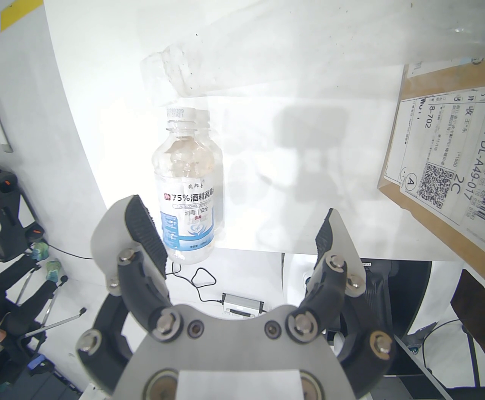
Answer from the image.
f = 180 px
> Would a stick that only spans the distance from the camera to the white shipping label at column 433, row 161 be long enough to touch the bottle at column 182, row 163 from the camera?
no
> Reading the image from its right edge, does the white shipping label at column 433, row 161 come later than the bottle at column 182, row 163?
no
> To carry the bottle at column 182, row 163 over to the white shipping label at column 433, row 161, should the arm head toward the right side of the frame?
yes
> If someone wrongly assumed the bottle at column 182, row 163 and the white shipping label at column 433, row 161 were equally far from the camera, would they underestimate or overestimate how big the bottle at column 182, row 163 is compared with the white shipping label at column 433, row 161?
underestimate
